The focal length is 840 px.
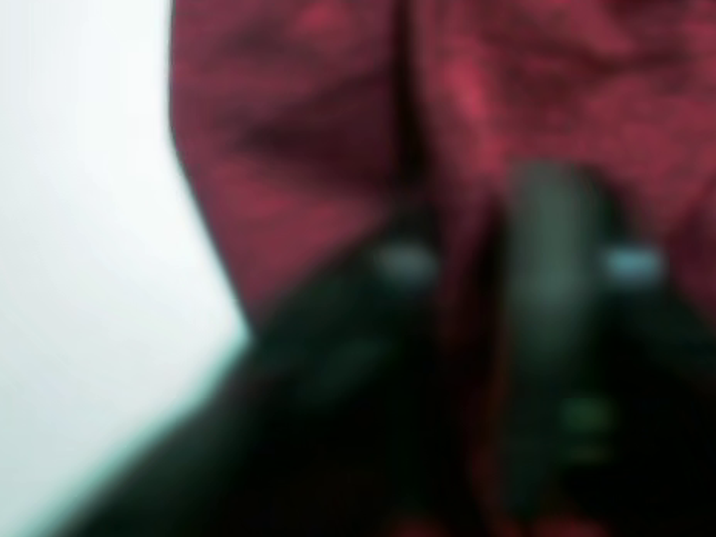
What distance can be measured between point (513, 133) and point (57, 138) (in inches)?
2.30

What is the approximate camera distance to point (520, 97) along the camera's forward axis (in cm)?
11.0

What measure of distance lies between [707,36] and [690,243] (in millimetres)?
30

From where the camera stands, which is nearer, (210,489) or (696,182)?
(210,489)

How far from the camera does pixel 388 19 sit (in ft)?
0.36

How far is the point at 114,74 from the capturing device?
0.12 m

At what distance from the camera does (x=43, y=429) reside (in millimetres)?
107

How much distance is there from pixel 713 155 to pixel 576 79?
22 millimetres

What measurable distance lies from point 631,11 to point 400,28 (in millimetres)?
33

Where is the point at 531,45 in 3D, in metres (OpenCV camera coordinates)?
(0.024, -0.030, 0.110)

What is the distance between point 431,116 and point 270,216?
0.03m

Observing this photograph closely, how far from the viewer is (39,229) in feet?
0.37

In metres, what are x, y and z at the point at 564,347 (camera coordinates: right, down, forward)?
(0.023, 0.009, 0.091)

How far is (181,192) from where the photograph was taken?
0.380ft

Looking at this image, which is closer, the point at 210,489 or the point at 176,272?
the point at 210,489

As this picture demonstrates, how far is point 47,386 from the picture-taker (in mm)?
108

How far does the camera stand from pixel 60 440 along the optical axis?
0.11 meters

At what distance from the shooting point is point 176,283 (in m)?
0.11

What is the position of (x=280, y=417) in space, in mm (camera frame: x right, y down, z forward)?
(-7, 14, 78)
